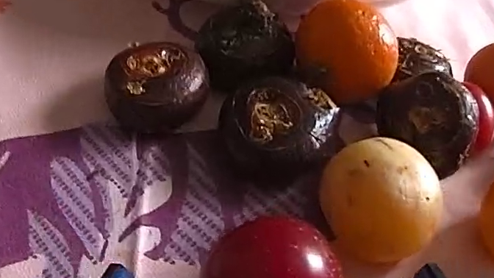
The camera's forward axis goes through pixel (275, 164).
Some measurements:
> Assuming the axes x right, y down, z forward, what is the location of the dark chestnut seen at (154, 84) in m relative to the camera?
[-0.043, -0.026, 0.159]
